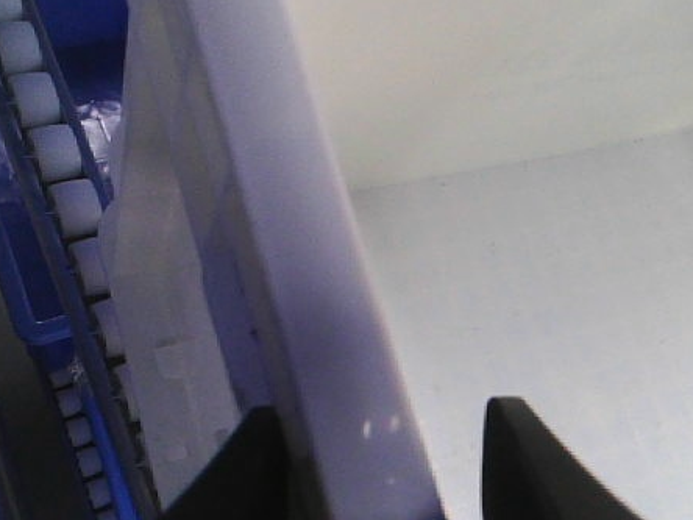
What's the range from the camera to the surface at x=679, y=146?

0.418 m.

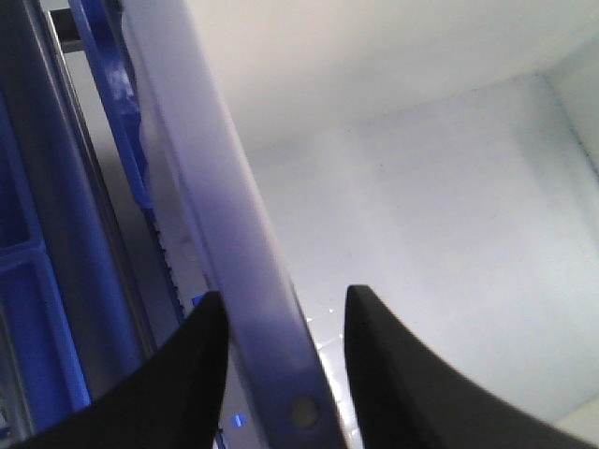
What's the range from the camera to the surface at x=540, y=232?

0.363 m.

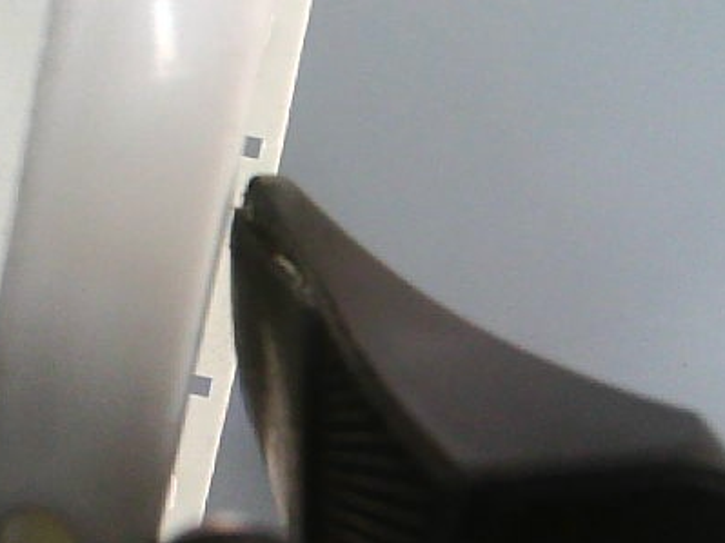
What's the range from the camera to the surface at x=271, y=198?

0.115 m.

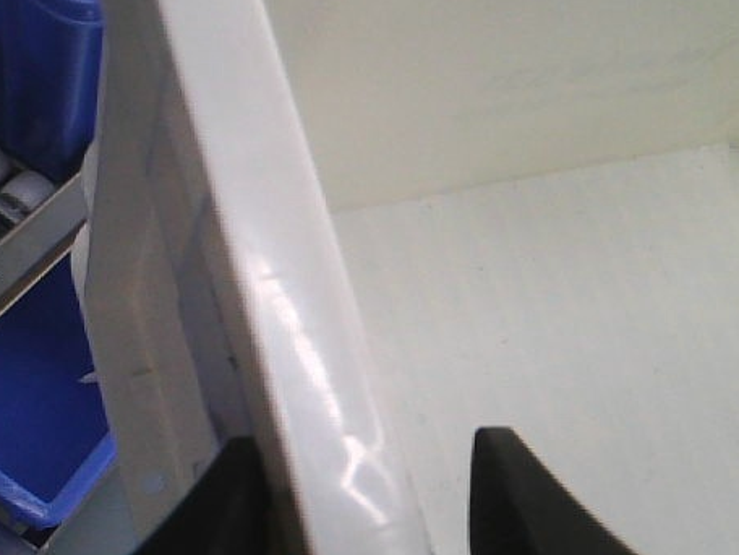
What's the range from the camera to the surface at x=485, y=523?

0.104 m.

